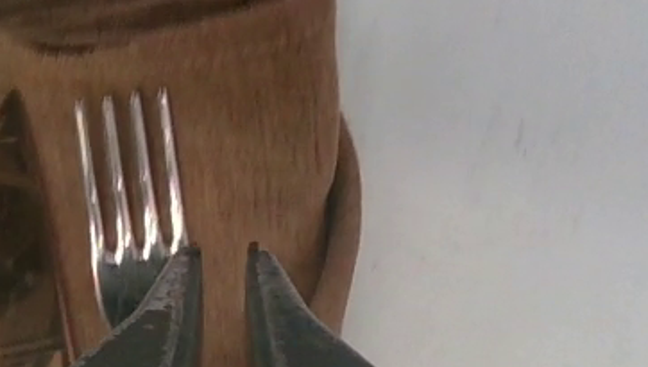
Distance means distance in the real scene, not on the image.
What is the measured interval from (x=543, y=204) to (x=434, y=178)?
4.1cm

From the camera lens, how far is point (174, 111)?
0.550 ft

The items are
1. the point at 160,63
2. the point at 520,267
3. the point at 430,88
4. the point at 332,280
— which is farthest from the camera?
the point at 520,267

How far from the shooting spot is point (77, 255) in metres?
0.177

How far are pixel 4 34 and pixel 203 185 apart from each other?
2.16 inches

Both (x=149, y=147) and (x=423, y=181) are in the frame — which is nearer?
(x=149, y=147)

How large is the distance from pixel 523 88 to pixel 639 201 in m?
0.061

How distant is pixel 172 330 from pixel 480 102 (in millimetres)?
158

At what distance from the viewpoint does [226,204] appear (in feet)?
0.578

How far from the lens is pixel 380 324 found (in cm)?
23.7

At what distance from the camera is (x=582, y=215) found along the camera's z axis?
26.0cm

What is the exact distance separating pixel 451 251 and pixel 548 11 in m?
0.078

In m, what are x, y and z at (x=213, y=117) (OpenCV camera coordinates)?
(-0.025, -0.015, 0.170)

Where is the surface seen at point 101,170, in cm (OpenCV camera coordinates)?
(-5.1, -0.3, 17.0)

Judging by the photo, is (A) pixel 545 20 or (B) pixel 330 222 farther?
(A) pixel 545 20

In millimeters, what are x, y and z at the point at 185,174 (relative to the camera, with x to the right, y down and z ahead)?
(-32, -2, 173)

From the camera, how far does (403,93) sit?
0.228 m

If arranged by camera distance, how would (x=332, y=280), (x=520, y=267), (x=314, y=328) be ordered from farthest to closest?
(x=520, y=267) > (x=332, y=280) > (x=314, y=328)

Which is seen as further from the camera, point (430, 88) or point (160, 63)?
point (430, 88)

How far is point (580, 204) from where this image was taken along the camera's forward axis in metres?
0.259

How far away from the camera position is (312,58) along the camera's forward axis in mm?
174

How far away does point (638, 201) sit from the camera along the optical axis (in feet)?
0.878
